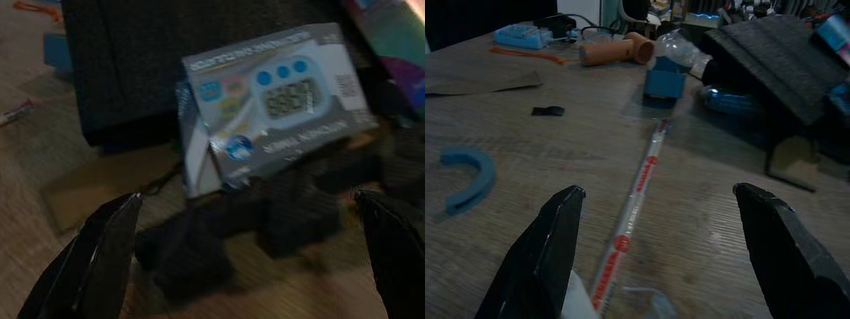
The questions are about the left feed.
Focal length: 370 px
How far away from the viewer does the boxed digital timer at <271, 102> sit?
~15.4 cm.
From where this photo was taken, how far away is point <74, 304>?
~6.5 cm.
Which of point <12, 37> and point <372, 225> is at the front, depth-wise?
Point <372, 225>.
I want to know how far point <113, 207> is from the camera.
~9.5 cm.
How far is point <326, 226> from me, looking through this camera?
~12.5 cm.
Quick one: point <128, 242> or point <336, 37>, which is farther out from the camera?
Point <336, 37>.
